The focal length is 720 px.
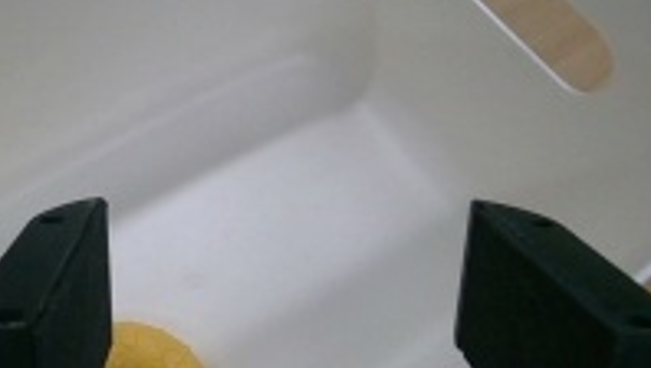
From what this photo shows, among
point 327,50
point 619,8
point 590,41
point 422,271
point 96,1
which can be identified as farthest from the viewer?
point 590,41

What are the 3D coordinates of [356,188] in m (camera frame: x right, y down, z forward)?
(0.012, 0.002, 0.317)

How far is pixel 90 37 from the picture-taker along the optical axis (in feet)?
0.839

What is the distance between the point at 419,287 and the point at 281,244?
5.9cm

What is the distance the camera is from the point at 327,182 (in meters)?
0.316

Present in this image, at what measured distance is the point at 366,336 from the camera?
0.941ft

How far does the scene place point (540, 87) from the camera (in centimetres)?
26.1

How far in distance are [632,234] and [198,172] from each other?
0.166 m

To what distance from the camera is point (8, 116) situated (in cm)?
25.3

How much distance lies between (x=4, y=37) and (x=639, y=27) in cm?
19.6

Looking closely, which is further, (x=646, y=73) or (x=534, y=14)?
(x=534, y=14)

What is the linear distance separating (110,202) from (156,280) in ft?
0.129

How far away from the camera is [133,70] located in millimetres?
283

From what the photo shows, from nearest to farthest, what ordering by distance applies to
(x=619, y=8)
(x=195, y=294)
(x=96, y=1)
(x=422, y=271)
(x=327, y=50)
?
(x=619, y=8), (x=96, y=1), (x=195, y=294), (x=422, y=271), (x=327, y=50)

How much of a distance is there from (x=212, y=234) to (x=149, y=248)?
0.087 feet

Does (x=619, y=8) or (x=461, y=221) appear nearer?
(x=619, y=8)

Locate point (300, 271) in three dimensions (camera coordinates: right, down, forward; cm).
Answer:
(-1.1, 3.6, 29.5)

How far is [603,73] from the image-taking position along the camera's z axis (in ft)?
1.217

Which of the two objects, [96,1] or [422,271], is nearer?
[96,1]

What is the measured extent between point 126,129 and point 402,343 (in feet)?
0.475

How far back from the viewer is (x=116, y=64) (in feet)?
0.896

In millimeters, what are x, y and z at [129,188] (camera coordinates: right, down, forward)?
(-83, 2, 295)

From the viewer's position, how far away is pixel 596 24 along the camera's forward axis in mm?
232
